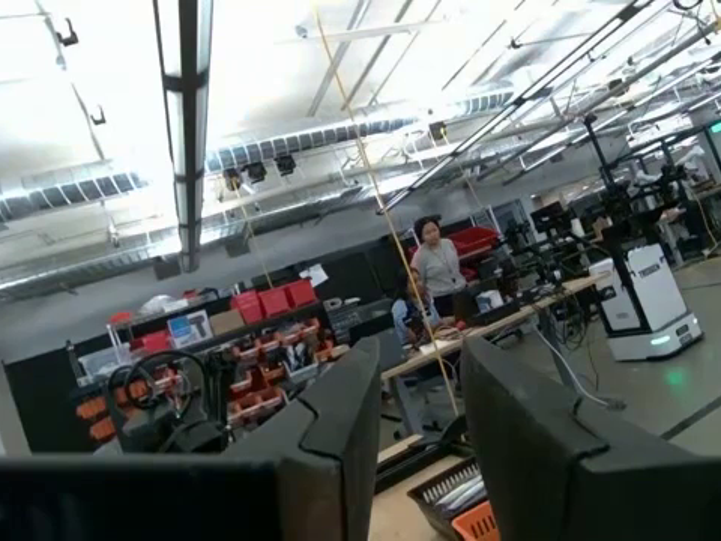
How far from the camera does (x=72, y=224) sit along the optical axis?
4.122 meters

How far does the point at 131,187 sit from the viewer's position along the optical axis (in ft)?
11.835

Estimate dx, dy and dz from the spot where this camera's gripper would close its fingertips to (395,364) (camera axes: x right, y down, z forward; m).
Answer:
(0.166, 0.453, 2.326)

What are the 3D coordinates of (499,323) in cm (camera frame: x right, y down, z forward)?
(78.0, 29.9, 270.0)

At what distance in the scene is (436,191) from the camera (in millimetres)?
5144

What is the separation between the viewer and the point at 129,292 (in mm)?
4651

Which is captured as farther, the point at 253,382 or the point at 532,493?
the point at 253,382

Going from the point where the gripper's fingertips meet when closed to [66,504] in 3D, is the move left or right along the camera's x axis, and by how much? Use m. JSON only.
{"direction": "left", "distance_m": 0.035}

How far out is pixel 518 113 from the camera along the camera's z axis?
16.433 ft

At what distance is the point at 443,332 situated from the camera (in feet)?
9.178

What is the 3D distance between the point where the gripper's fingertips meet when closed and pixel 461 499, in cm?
53.2

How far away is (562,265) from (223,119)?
2768 millimetres

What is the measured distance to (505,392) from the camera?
0.078 m

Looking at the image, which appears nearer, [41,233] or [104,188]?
[104,188]

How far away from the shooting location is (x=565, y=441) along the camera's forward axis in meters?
0.061

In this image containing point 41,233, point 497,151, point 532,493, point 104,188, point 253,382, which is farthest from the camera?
point 497,151

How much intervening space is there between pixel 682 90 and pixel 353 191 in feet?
11.149

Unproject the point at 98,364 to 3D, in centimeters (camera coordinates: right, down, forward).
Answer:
(-144.6, 51.9, 269.5)

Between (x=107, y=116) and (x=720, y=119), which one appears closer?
(x=107, y=116)

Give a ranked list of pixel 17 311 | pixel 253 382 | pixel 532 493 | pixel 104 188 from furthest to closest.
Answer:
pixel 17 311 → pixel 104 188 → pixel 253 382 → pixel 532 493

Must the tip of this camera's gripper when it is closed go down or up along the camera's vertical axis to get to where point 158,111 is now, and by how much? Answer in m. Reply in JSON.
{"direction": "up", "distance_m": 1.072}

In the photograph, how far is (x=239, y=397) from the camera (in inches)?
91.57

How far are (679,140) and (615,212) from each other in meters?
1.954

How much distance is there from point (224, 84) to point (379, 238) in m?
2.229

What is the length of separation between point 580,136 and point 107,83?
14.630ft

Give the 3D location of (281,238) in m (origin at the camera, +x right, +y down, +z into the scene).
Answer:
(-0.789, -0.324, 4.906)

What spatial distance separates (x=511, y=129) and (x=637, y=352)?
8.661ft
